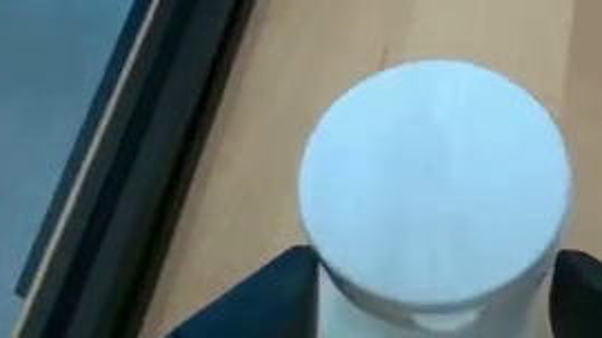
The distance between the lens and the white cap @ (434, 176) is 10 centimeters.
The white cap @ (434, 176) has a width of 4 centimeters.
